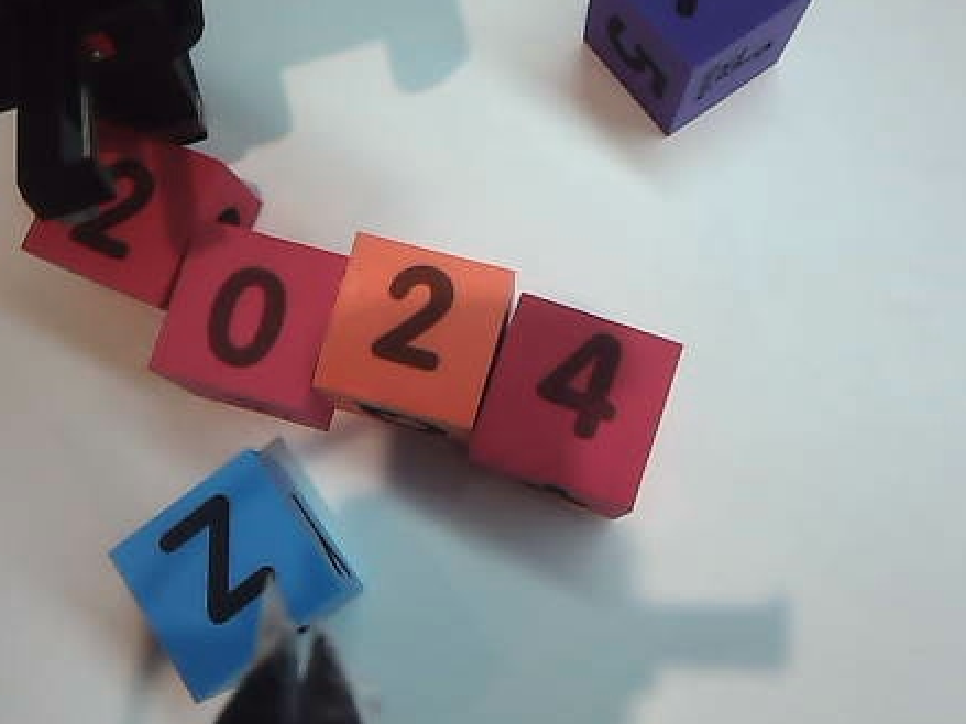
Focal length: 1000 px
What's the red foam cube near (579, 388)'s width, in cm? 4.8 cm
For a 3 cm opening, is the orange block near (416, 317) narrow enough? no
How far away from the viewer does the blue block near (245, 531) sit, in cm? 28.9 cm
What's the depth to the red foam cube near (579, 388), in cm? 29.2 cm
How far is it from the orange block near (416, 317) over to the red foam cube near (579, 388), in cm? 5.2 cm
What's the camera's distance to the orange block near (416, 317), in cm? 30.1 cm
